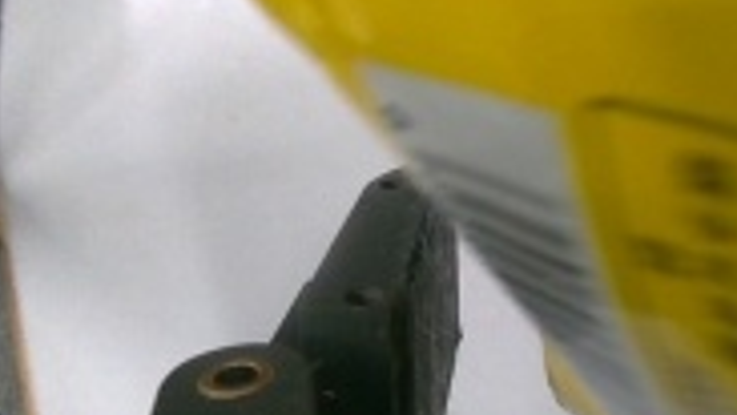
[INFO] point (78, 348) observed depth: 19 cm
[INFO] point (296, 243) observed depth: 19 cm
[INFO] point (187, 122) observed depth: 22 cm
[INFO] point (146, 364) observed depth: 18 cm
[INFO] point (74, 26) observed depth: 25 cm
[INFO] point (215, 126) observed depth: 22 cm
